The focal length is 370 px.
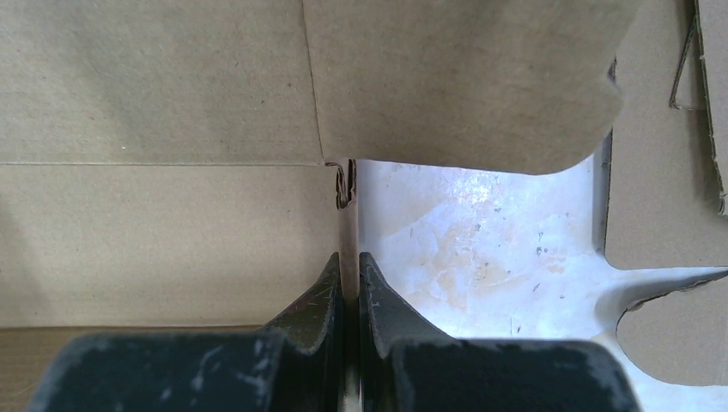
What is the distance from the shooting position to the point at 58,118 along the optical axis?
13.8 cm

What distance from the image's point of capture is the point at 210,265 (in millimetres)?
159

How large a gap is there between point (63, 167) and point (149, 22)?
0.069 metres

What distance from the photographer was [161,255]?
0.516ft

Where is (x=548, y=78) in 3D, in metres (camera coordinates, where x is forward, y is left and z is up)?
(0.122, -0.061, 0.043)

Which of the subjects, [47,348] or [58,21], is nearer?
[58,21]

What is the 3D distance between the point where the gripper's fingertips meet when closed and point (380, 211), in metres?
0.022

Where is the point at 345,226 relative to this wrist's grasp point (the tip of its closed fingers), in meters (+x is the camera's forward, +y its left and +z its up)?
(0.001, 0.004, 0.013)

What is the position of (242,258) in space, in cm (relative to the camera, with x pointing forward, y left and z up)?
(15.8, 5.2, -2.1)

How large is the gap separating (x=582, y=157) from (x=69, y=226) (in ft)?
0.667

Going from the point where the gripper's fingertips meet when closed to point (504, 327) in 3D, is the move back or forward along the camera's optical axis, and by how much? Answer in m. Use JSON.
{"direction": "forward", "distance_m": 0.022}

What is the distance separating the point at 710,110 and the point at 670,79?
0.016 meters

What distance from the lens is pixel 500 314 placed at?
16.8cm

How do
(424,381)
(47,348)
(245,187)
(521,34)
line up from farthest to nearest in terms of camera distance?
(47,348), (245,187), (521,34), (424,381)

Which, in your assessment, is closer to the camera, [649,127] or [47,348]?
[649,127]

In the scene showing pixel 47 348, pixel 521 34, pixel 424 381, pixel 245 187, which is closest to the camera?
pixel 424 381

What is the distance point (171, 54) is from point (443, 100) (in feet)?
0.315

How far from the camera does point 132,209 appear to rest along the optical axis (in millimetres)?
150

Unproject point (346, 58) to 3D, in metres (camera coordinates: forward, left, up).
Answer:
(0.127, 0.006, 0.051)

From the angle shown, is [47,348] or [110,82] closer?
[110,82]

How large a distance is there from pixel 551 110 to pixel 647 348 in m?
0.118

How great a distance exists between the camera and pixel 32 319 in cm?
17.0

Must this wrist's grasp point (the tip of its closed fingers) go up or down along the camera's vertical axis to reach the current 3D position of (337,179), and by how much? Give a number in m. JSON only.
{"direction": "up", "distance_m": 0.032}

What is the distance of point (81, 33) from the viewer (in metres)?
0.126

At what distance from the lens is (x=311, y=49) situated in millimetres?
126

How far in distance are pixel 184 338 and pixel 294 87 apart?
113 mm

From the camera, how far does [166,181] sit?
0.146 m
